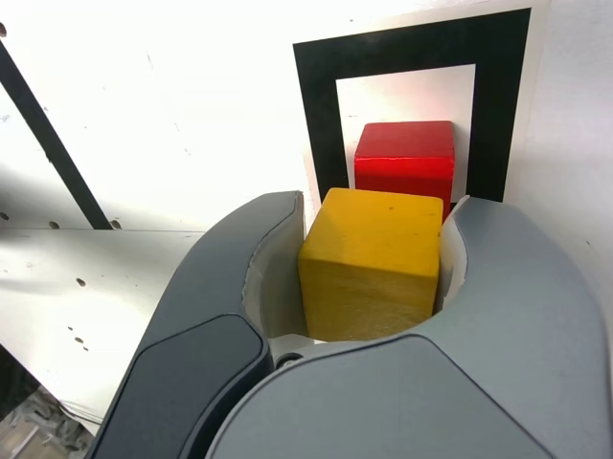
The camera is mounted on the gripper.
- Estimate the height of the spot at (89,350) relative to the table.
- About 0.000 meters
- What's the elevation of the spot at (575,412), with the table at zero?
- About 0.148 meters
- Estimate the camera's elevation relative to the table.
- About 0.181 meters
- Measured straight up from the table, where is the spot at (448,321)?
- About 0.135 meters
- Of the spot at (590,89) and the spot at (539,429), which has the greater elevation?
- The spot at (539,429)
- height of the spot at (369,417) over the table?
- About 0.155 meters
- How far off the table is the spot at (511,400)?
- About 0.148 meters
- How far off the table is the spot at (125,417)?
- About 0.161 meters
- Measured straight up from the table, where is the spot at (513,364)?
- About 0.142 meters
